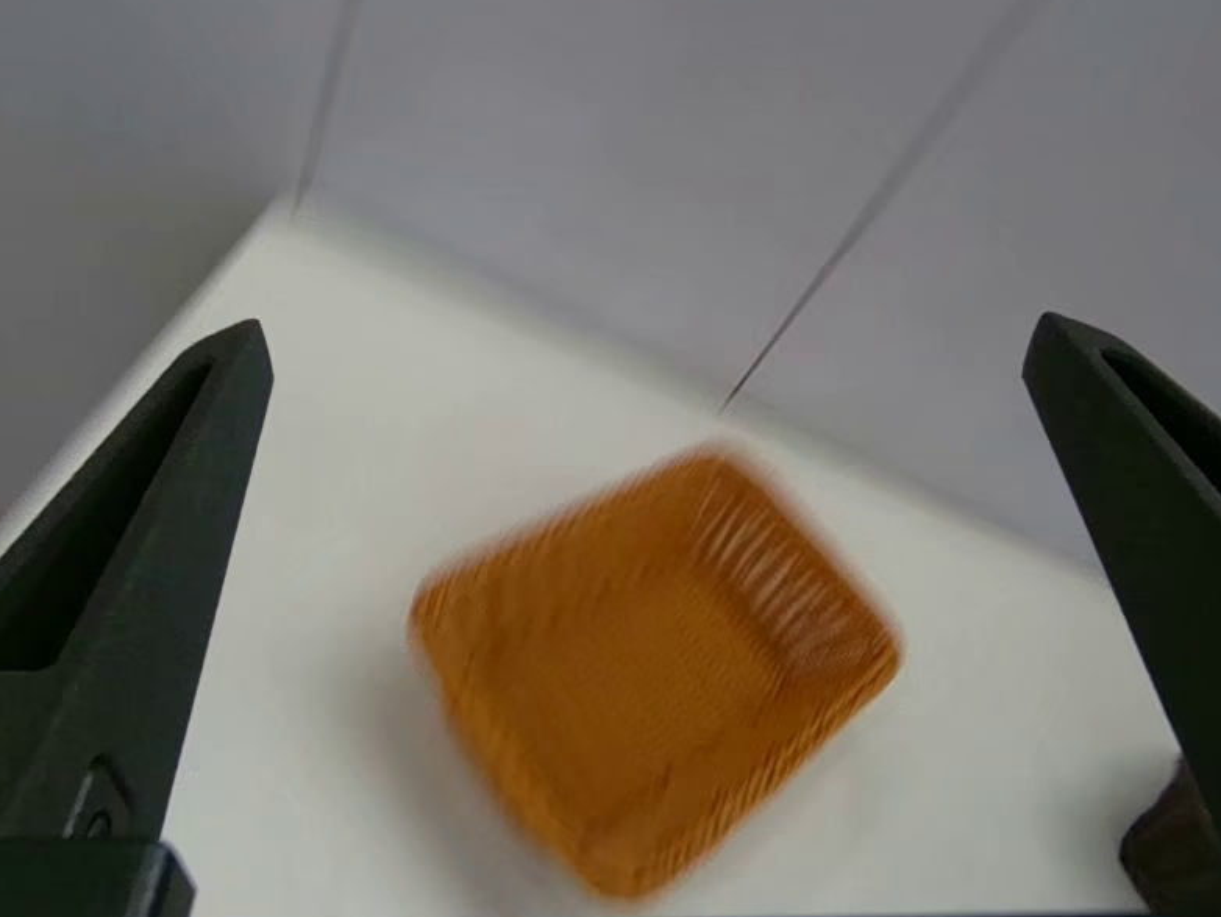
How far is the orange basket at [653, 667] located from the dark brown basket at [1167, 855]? They're about 38.5 cm apart.
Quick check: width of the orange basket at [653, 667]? 20.3 cm
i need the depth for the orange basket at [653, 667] It's about 67.7 cm away.
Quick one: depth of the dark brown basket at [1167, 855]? The depth is 69.5 cm.
